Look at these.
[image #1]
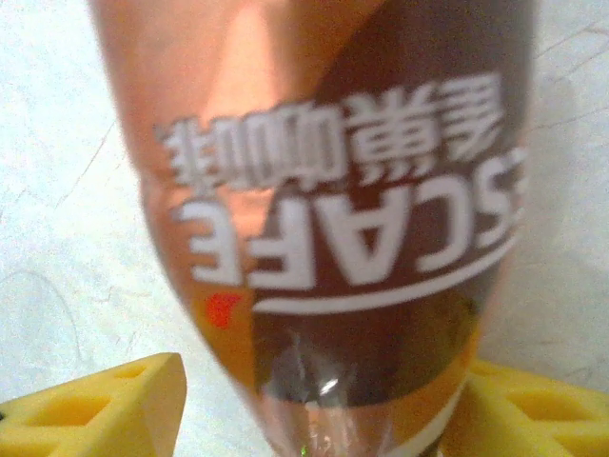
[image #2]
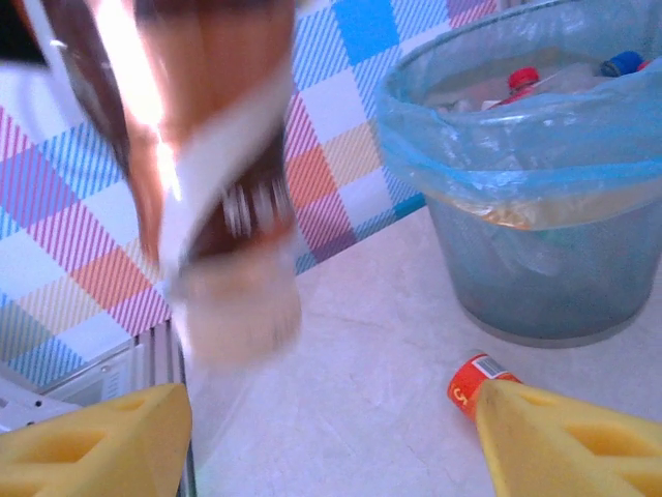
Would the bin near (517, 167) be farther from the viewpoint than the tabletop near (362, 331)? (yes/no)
No.
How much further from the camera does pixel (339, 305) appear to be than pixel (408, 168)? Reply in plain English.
Approximately 10.1 inches.
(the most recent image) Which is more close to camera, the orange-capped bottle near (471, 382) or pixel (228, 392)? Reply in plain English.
It's the orange-capped bottle near (471, 382).
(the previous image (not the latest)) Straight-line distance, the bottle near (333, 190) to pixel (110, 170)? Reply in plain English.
Estimated: 4.0 inches.
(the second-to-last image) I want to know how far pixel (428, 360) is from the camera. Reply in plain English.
It's about 2.2 inches away.
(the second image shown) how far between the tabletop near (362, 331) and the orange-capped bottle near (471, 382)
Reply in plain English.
That's roughly 7.5 inches.
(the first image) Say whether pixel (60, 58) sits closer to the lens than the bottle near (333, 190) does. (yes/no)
No.
